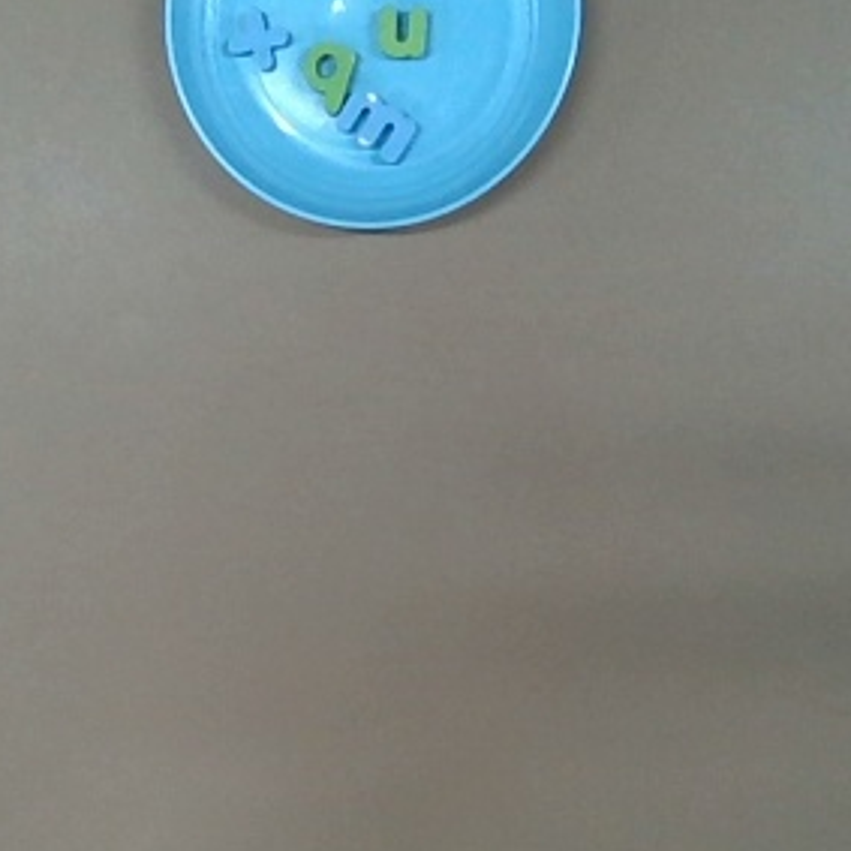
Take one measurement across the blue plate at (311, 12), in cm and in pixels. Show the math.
Physical size ≈ 19.9 cm
Edges: (166, 12), (578, 12)
Apparent size = 578 - 166 = 412 px
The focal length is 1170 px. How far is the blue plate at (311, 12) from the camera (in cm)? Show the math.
Depth = focal length · physical size / apparent size = 1170 · 19.9 / 412 = 56.5 cm
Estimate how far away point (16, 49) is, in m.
0.59
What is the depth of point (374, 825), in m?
0.66
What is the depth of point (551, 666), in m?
0.63
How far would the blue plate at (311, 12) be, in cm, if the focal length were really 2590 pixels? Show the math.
Depth = focal length · physical size / apparent size = 2590 · 19.9 / 412 = 125.1 cm
